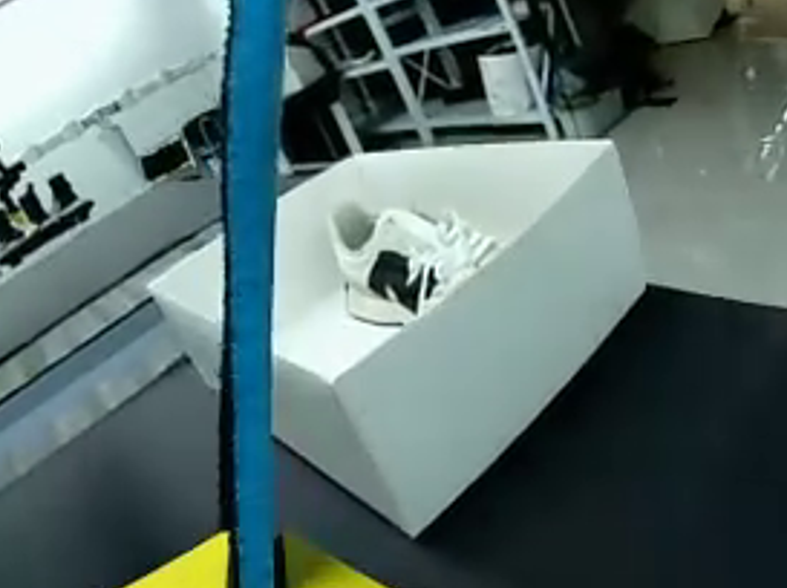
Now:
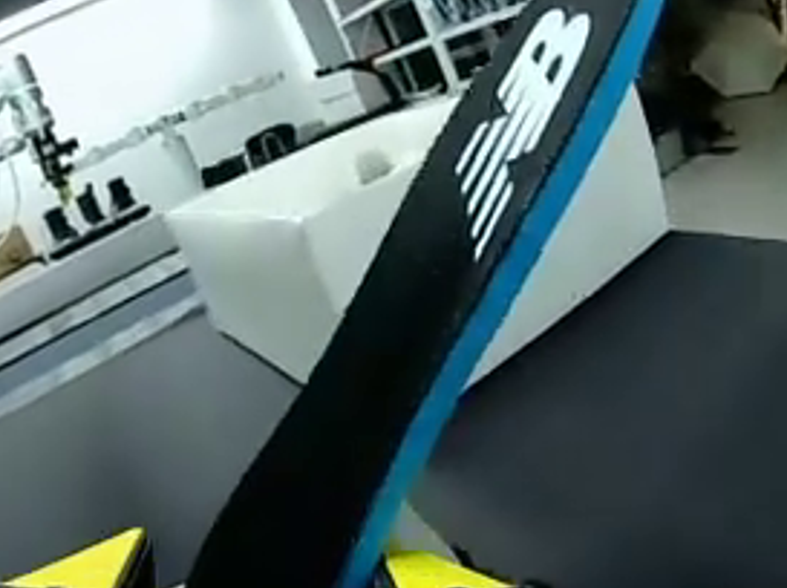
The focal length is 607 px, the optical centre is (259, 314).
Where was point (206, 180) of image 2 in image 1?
[146, 169]
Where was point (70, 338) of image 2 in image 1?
[49, 377]
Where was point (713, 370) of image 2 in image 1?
[696, 457]
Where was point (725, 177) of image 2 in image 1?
[668, 129]
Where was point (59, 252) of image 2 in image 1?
[7, 257]
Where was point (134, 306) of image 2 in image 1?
[106, 340]
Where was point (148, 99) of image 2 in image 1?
[80, 89]
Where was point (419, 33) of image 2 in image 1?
[349, 2]
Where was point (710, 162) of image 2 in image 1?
[652, 115]
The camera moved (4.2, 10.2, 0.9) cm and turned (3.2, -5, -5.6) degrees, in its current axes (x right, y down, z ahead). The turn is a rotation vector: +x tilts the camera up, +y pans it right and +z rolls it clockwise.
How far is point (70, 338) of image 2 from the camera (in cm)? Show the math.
Same point in image 1: (49, 377)
Lens distortion: too large to triangulate
Depth by eye ≈ 107.1 cm
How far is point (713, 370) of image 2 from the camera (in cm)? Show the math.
Same point in image 1: (696, 457)
Lens distortion: too large to triangulate
Depth by eye ≈ 25.5 cm
